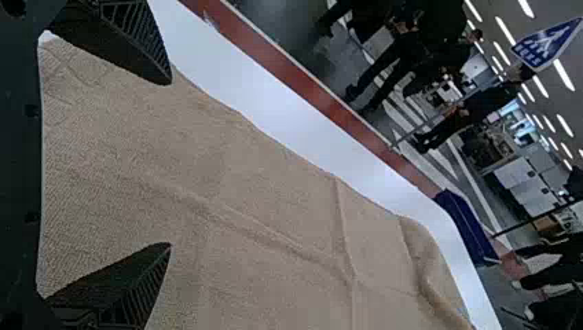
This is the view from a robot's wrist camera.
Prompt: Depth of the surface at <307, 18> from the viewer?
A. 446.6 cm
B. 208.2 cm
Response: A.

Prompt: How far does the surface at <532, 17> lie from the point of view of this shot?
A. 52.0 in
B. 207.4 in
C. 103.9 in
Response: B.

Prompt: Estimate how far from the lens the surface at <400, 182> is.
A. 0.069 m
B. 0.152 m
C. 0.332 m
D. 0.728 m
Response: D.

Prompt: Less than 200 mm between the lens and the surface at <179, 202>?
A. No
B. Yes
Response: A.

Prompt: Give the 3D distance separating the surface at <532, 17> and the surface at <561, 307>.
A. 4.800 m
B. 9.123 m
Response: A.

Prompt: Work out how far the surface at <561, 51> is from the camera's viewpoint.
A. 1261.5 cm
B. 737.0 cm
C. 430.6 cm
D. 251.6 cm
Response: D.

